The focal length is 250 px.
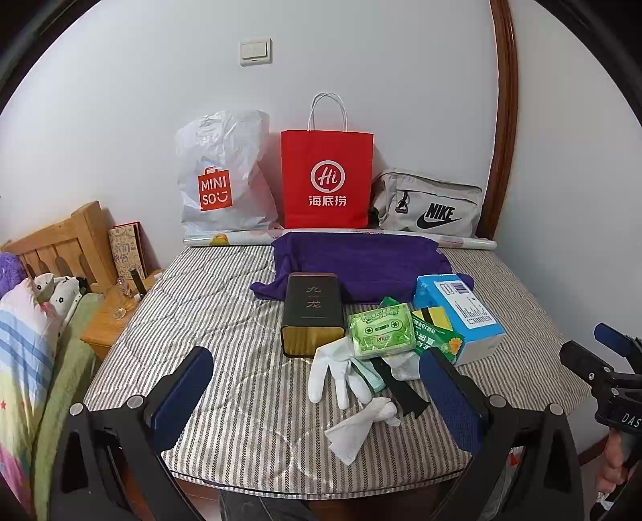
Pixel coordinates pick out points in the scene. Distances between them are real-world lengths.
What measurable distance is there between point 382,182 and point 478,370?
516 mm

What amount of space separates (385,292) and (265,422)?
0.278 metres

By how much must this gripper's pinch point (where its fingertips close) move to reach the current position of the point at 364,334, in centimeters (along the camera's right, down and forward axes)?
(5.5, 3.1, 15.0)

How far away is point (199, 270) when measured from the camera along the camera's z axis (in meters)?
0.498

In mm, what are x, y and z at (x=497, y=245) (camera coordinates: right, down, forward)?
(658, -121, 723)

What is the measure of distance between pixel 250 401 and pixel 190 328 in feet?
0.567

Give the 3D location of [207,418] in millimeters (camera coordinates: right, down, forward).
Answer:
(-130, 166, 237)

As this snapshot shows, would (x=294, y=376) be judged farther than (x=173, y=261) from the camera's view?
No

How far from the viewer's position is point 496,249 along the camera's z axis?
0.729m

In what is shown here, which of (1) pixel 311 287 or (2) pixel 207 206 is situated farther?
(2) pixel 207 206

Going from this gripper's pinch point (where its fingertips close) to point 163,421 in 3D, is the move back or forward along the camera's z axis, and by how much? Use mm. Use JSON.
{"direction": "back", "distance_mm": 70}

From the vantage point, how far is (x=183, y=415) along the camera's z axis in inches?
2.85

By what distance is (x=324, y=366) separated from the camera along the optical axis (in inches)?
11.52

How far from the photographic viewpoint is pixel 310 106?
0.553 m

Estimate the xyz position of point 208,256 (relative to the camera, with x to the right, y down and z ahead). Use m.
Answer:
(-0.261, -0.053, 0.548)

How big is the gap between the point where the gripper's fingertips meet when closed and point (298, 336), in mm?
172

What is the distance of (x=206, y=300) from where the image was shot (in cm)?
41.8

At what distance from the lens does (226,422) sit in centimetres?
23.7

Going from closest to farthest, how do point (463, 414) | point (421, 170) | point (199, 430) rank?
1. point (463, 414)
2. point (199, 430)
3. point (421, 170)

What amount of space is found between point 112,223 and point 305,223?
759 millimetres

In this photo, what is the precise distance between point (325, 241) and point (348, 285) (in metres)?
0.192

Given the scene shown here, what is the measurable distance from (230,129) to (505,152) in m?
0.852

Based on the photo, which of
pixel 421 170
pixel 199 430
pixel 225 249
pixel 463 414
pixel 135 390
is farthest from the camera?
pixel 421 170

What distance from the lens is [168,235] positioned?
74.8 centimetres

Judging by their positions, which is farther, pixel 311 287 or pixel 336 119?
pixel 336 119

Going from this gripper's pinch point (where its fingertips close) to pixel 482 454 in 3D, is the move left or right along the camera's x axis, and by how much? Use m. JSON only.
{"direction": "right", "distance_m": 0.046}

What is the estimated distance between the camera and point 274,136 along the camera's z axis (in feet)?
1.920
